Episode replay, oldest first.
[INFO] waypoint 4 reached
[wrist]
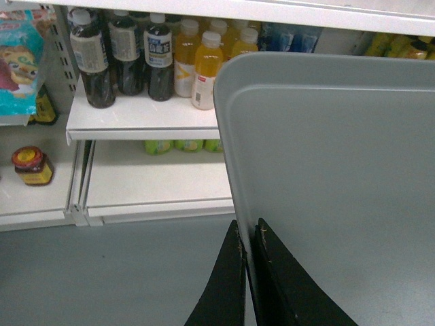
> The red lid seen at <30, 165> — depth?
736 millimeters
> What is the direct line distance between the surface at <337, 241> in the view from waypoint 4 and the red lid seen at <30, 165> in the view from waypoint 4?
844 millimeters
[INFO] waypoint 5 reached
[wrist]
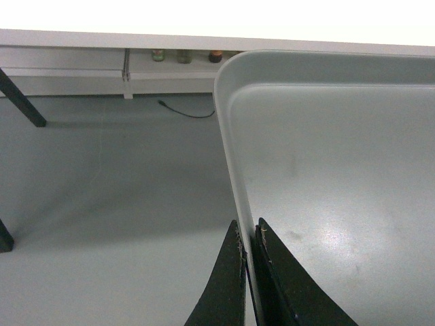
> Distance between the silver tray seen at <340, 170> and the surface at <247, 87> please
66 millimeters
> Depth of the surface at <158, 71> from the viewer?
1284 millimeters
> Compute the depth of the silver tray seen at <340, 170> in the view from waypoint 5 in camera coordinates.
128 millimeters
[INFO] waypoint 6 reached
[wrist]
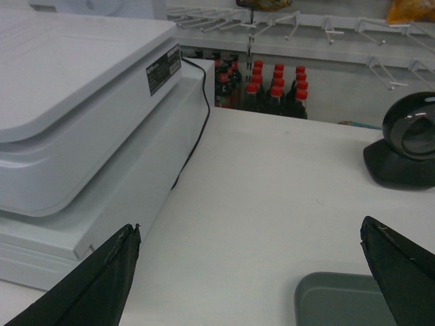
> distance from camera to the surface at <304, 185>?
423 millimeters
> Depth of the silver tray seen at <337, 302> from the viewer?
275 millimeters
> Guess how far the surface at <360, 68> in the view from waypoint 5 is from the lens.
163 millimeters
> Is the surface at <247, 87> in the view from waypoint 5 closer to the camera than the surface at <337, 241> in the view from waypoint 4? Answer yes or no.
No
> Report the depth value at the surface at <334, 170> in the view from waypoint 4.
128 millimeters
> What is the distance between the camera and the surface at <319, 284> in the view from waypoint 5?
97 millimeters
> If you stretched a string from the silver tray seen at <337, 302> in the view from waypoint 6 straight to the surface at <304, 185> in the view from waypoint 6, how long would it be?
185 millimeters
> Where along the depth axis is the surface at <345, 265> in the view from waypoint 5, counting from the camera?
103 millimeters
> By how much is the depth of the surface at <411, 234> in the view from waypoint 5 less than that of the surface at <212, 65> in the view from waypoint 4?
505 millimeters
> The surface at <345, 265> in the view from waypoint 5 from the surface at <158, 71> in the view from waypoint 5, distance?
1327 millimeters
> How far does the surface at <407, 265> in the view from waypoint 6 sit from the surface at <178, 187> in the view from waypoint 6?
354 millimeters
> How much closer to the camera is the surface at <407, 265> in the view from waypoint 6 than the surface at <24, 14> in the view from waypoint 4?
613 millimeters
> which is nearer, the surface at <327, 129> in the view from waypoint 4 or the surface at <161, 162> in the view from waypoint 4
The surface at <327, 129> in the view from waypoint 4
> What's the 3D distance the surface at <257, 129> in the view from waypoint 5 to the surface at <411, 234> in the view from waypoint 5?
82 millimeters
